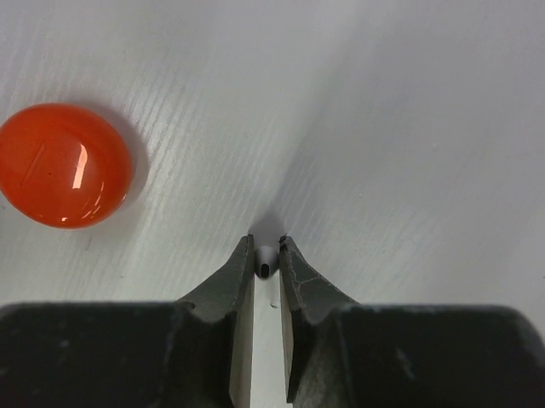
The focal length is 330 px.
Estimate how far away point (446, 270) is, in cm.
15.8
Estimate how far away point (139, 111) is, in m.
0.133
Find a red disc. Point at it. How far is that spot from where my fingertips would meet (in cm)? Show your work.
Where the fingertips would meet: at (268, 242), depth ≈ 14.9 cm
Red disc: at (66, 169), depth ≈ 12.0 cm
Forward = object depth − fingertip depth = 12.0 − 14.9 = -2.9 cm
Right of the fingertips ≈ -7.3 cm
Down from the fingertips ≈ -3.0 cm
Distance = √(forward² + right² + down²) = √((-2.9)² + (-7.3)² + (-3.0)²) = 8.4 cm
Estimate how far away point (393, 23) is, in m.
0.127
